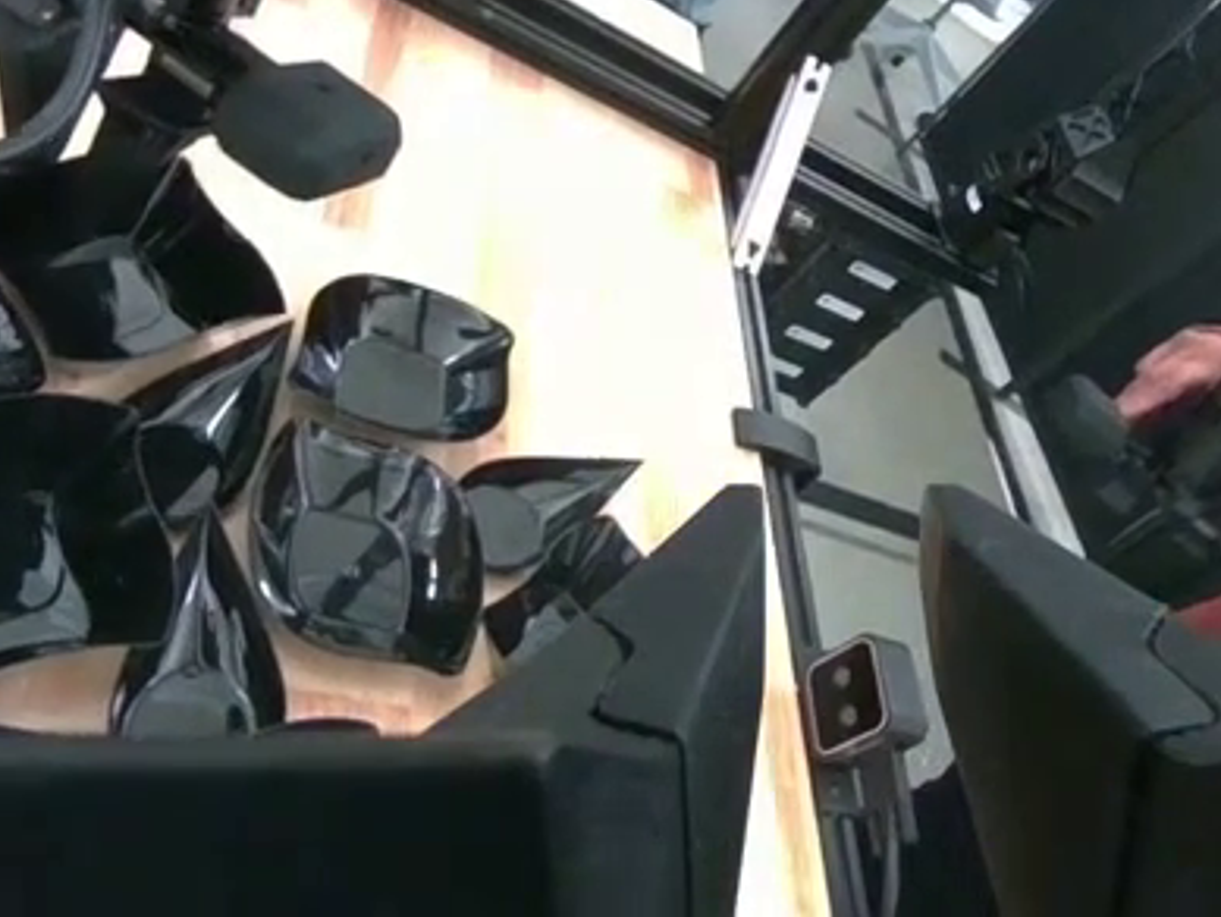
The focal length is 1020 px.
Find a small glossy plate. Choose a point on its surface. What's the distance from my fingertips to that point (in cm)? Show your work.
Where the fingertips would meet: at (851, 539), depth ≈ 11.0 cm
Small glossy plate: at (406, 353), depth ≈ 43.0 cm
Ahead = object depth - fingertip depth = 43.0 - 11.0 = 32.0 cm
Right of the fingertips ≈ -15.8 cm
Down from the fingertips ≈ -2.3 cm
Straight-line distance = √(ahead² + right² + down²) = √(32.0² + (-15.8)² + (-2.3)²) = 35.8 cm
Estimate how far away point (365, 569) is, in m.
0.356
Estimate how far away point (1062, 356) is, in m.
2.659
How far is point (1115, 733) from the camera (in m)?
0.063
